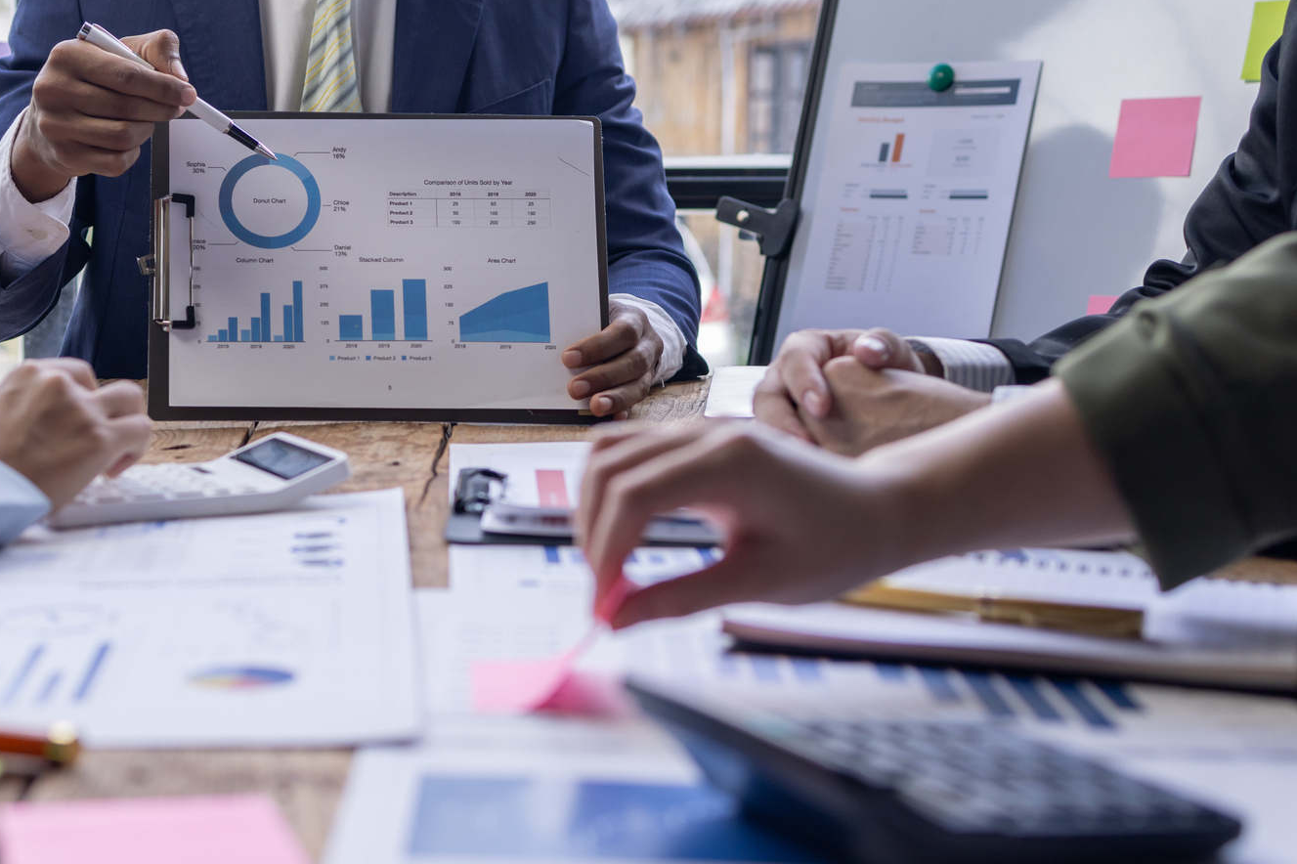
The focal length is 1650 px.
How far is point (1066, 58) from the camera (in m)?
1.487
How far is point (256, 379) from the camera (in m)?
1.022
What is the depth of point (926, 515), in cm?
52.8
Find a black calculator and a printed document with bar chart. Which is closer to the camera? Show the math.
Black calculator: pixel (935, 796), depth ≈ 40.0 cm
Printed document with bar chart: pixel (379, 267), depth ≈ 103.2 cm
Depths: 40.0 < 103.2
Closer: black calculator
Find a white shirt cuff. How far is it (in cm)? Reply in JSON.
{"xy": [18, 217], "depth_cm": 118.1}
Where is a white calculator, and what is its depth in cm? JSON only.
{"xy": [211, 486], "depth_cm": 78.6}
